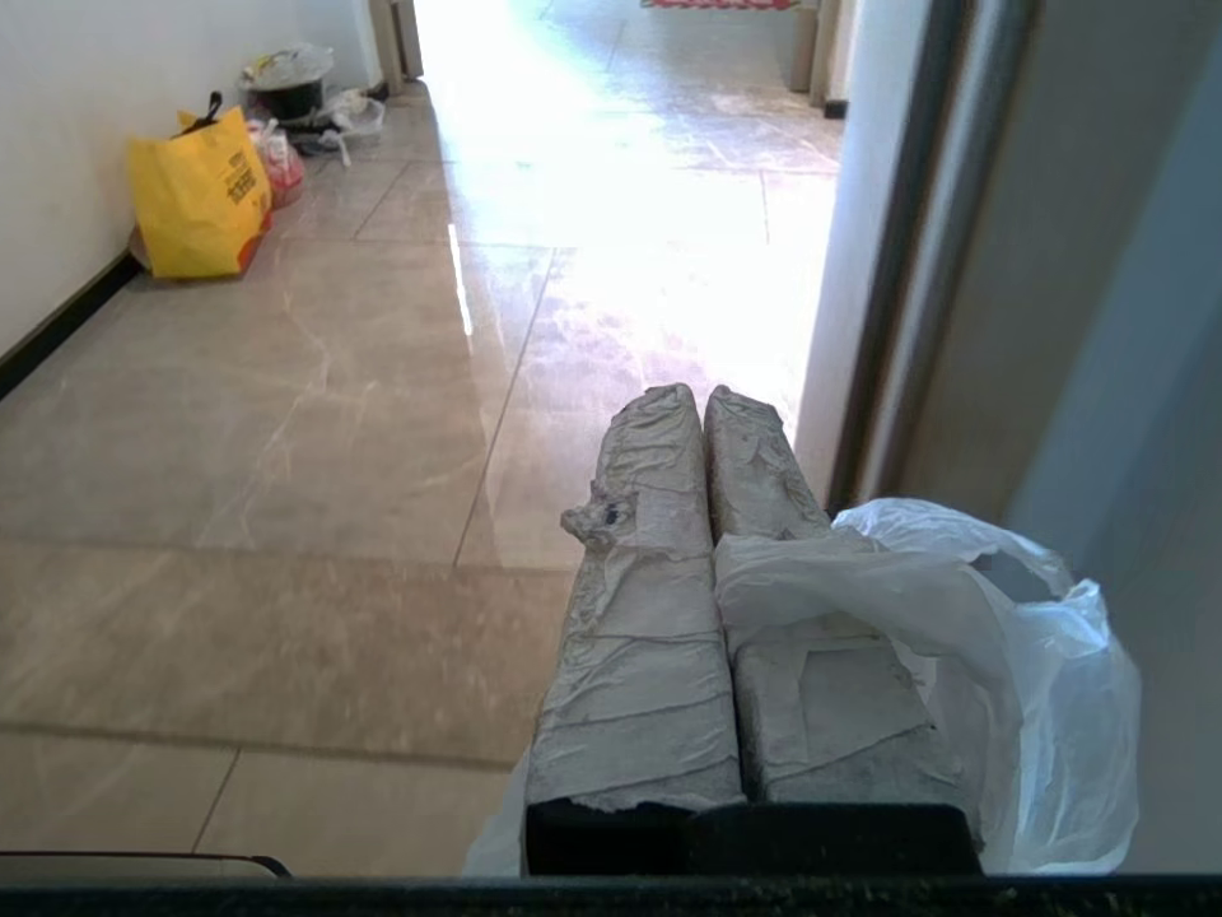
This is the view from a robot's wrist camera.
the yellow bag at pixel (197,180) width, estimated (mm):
247
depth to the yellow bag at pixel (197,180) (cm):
142.6
